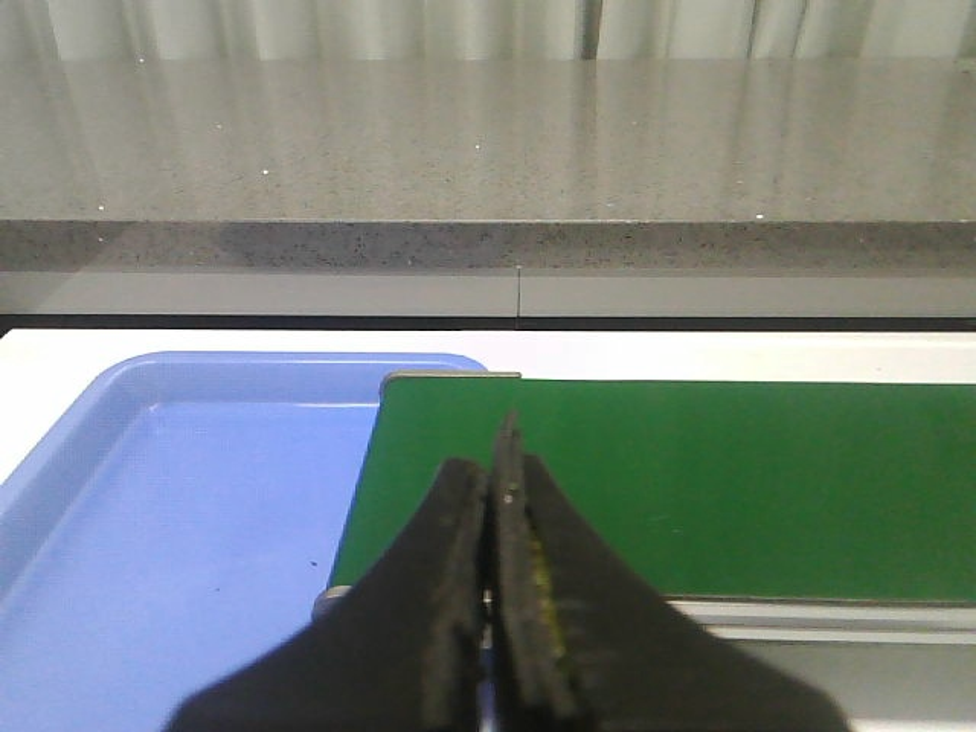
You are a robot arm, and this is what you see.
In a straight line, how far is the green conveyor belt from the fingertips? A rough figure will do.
about 0.27 m
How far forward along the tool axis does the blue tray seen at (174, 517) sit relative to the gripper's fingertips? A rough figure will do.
about 0.26 m
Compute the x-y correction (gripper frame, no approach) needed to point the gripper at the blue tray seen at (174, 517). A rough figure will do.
left: 0.17 m, then down: 0.17 m
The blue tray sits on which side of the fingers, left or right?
left
